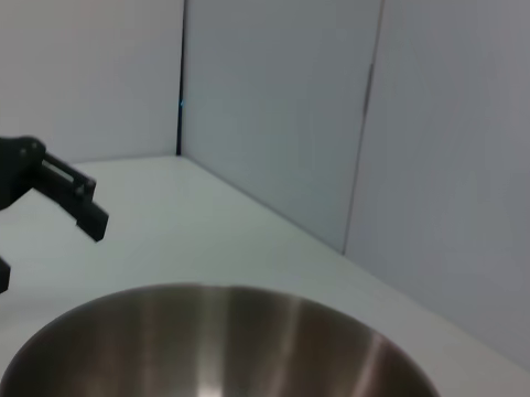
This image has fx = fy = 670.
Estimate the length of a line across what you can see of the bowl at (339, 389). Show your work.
True span: about 21.8 cm
Opposite edges: (0, 385), (432, 385)
Apparent span = 432 - 0 = 432 px
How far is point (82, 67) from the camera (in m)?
0.885
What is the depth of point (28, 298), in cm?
58.2
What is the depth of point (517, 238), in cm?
51.2
